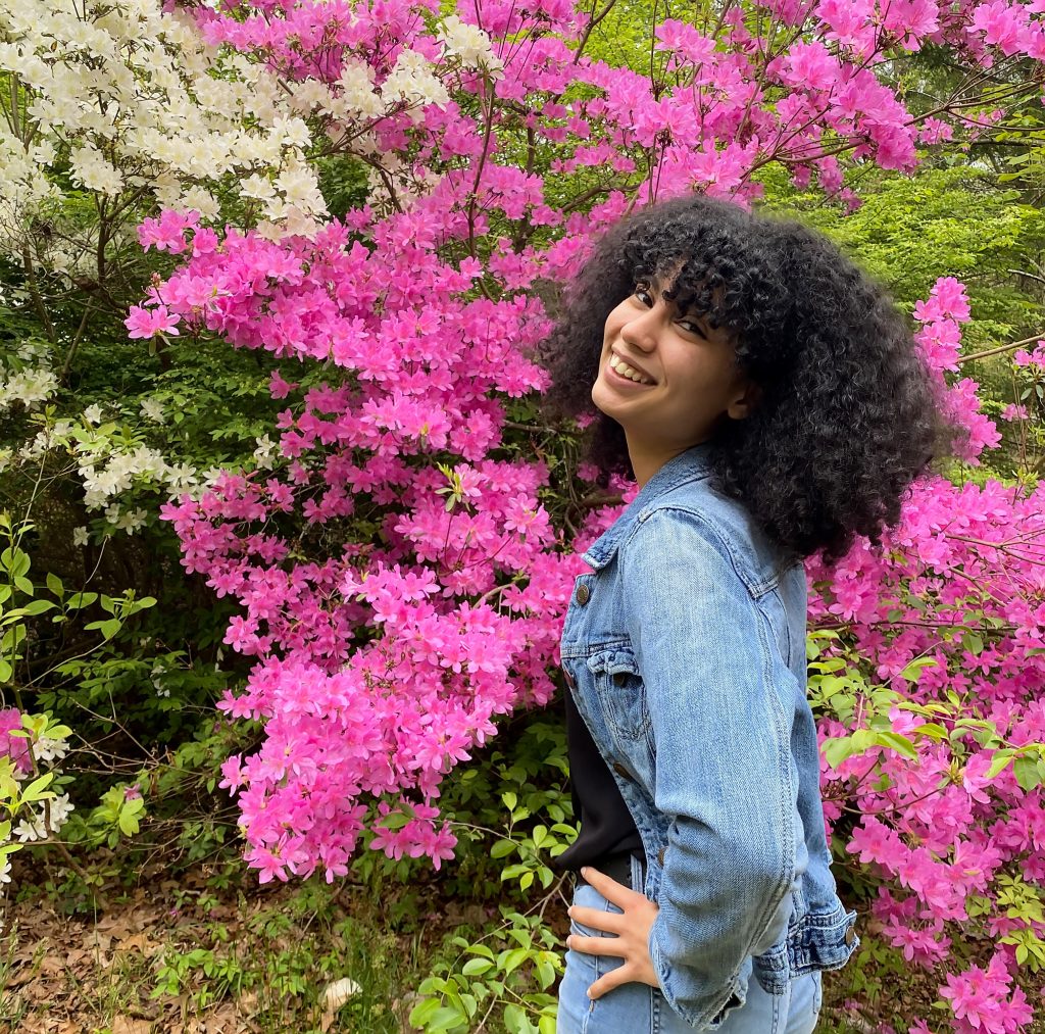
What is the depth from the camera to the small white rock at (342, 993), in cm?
221.9
